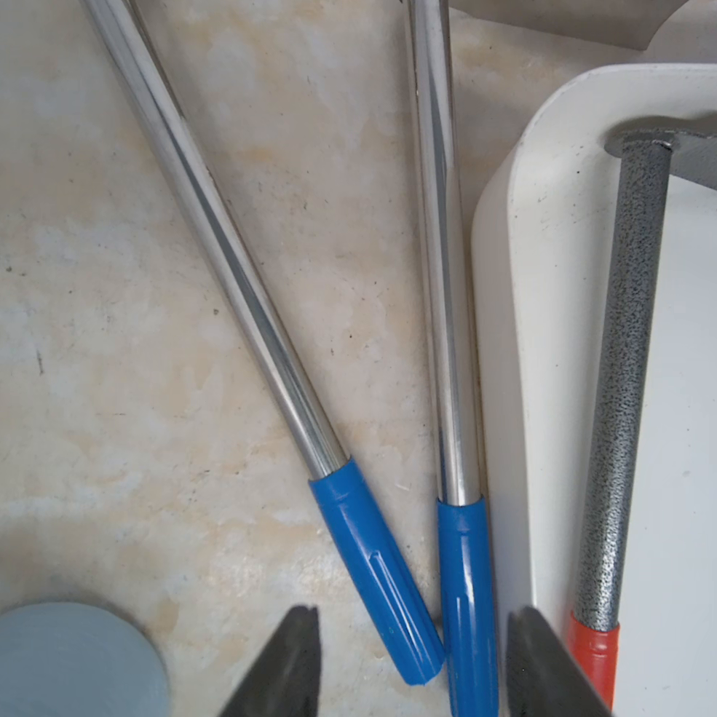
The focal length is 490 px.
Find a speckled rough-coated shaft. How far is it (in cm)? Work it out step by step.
Position in the image: (647, 153)
Opposite edges: (594, 629), (649, 131)
Apparent size = √((649 - 594)² + (629 - 131)²) = 501 px
True size ≈ 22.1 cm
Distance = focal length · true size / apparent size = 490 · 22.1 / 501 = 21.6 cm
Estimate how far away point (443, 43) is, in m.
0.225
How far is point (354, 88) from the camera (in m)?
0.247
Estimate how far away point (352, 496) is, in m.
0.233
